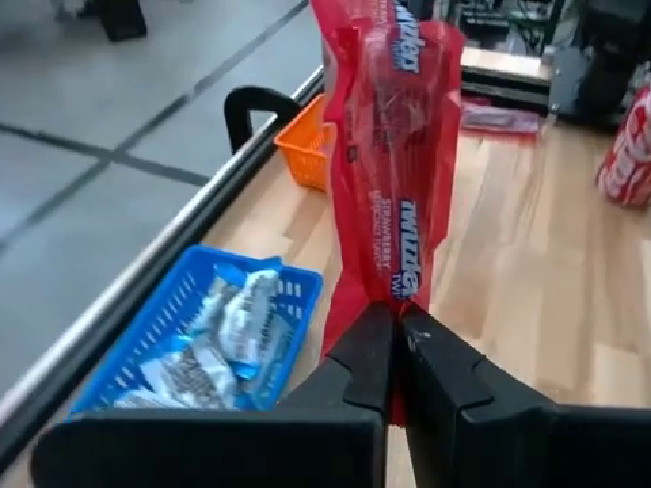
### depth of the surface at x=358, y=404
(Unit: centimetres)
6.0 centimetres

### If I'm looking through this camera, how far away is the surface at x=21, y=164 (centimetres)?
205.0 centimetres

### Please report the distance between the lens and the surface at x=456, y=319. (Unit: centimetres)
36.4 centimetres

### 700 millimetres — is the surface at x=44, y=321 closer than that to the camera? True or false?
false

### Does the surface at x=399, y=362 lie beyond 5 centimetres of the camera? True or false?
true

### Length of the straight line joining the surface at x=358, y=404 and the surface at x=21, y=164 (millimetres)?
2442 millimetres

